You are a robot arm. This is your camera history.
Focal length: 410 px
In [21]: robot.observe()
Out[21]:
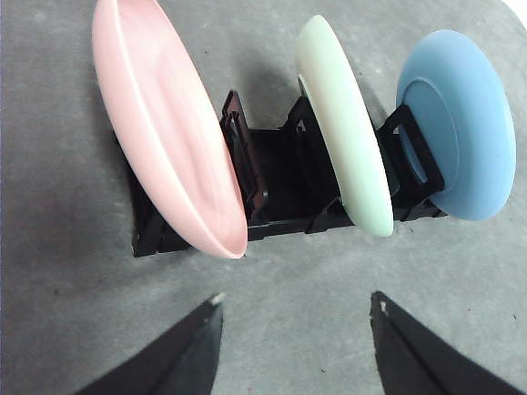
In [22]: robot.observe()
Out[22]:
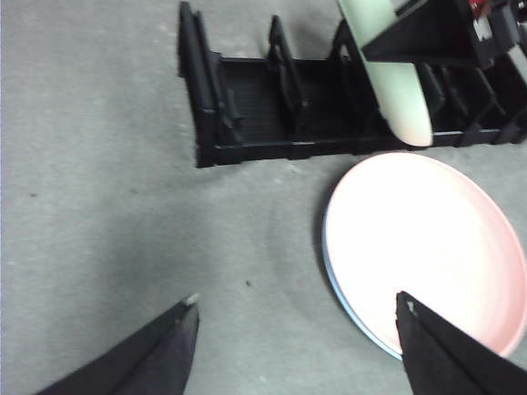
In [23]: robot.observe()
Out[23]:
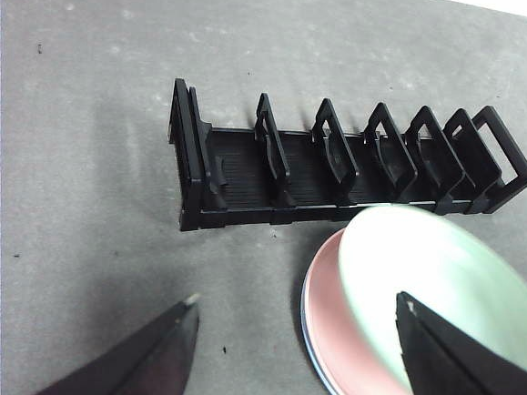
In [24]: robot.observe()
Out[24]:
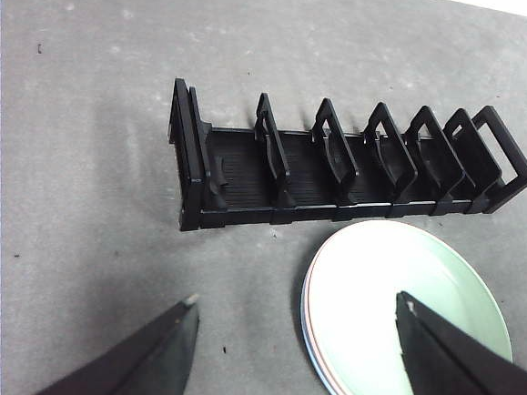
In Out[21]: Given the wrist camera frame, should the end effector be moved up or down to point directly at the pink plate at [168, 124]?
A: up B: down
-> A
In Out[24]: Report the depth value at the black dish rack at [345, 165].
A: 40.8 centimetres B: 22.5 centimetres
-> A
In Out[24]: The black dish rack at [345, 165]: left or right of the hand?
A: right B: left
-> A
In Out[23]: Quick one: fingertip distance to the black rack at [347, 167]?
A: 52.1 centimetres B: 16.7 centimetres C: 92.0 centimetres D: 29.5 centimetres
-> D
